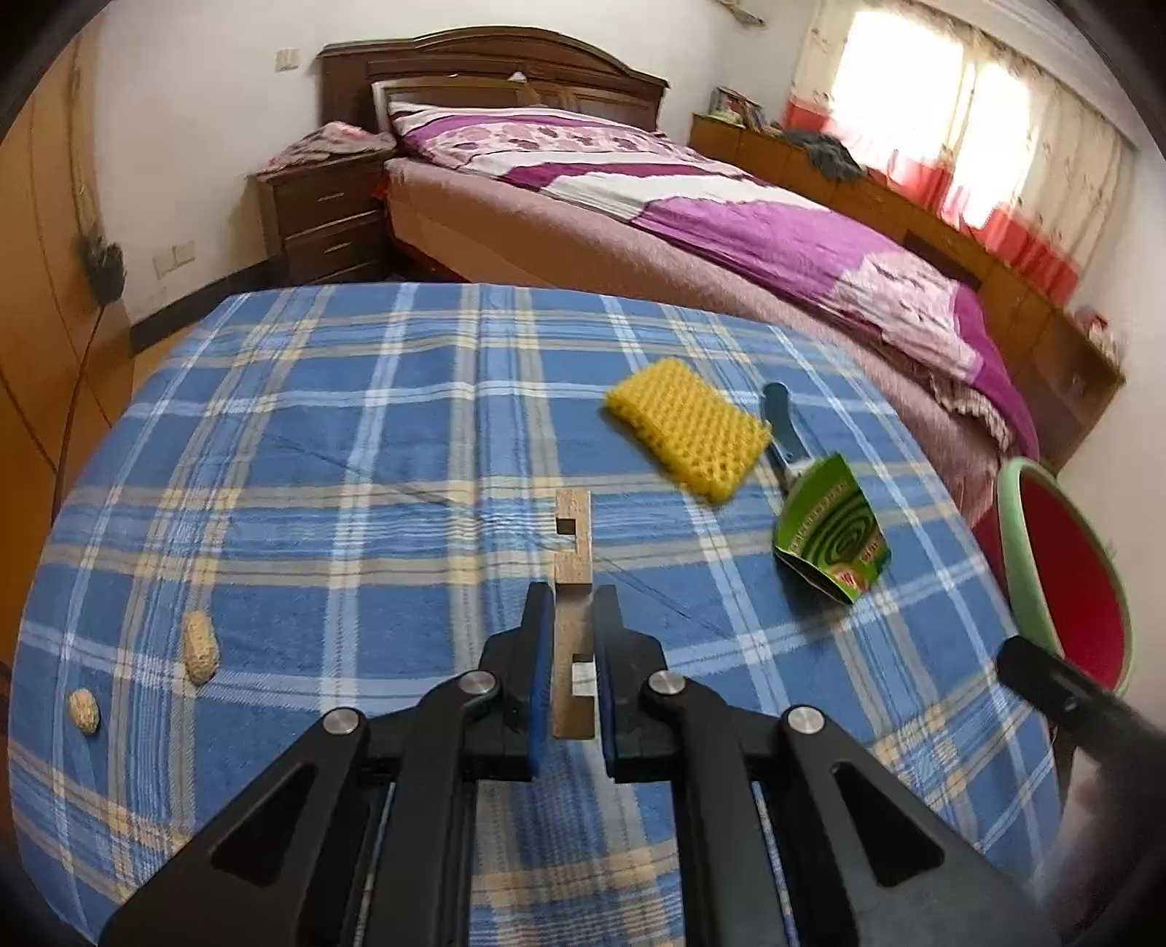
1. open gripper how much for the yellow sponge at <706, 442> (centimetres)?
I'd put it at 8.0 cm.
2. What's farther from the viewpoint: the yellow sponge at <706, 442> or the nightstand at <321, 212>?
The nightstand, it's more distant.
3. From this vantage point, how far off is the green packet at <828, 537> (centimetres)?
The camera is 18.6 cm from the green packet at <828, 537>.
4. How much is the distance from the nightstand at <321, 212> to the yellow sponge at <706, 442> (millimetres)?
Estimated: 1543 mm.
